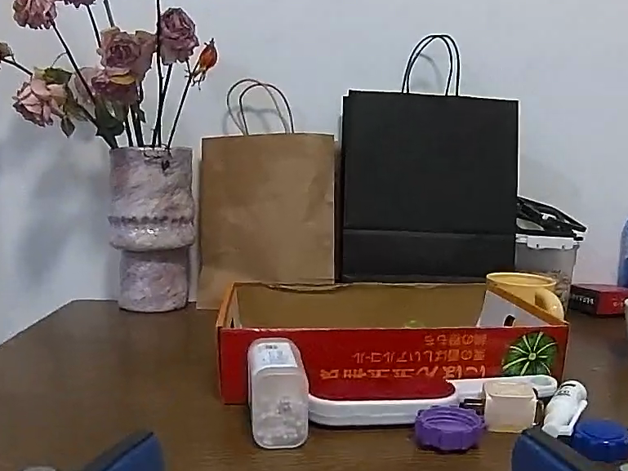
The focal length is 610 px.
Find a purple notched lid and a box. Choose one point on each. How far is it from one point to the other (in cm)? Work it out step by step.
Purple notched lid: at (449, 429), depth ~ 44.3 cm
Box: at (372, 334), depth ~ 53.2 cm
Gap in the image plane ~ 8.4 cm
Depth gap = 53.2 - 44.3 = 8.9 cm
Straight-line distance = sqrt(gap in the image plane**2 + depth gap**2) = sqrt(8.4**2 + 8.9**2) = 12.2 cm
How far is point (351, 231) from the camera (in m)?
0.864
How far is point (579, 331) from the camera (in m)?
0.811
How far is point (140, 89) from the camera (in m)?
0.749
